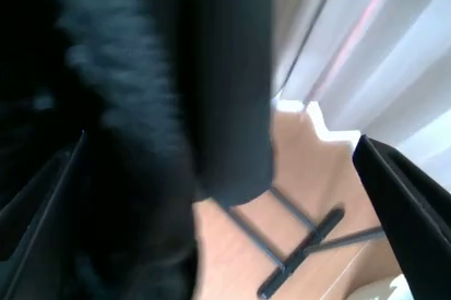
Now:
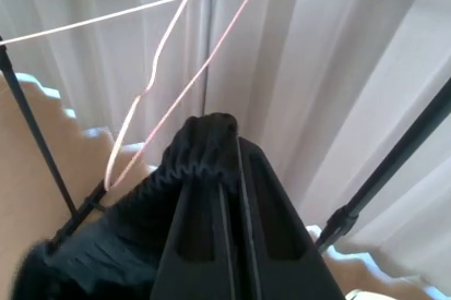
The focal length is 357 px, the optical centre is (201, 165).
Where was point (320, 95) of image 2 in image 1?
out of view
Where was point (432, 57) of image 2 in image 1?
out of view
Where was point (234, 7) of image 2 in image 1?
out of view
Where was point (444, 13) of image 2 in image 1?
out of view
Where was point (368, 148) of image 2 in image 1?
out of view
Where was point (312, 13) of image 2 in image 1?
out of view
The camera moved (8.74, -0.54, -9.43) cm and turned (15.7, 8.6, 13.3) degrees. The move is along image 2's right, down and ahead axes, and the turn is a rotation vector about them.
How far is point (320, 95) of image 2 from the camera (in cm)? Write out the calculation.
Match in image 1: out of view, so can't triangulate
Depth ≈ 94.8 cm
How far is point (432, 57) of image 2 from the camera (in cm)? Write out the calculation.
Match in image 1: out of view, so can't triangulate
Depth ≈ 72.1 cm
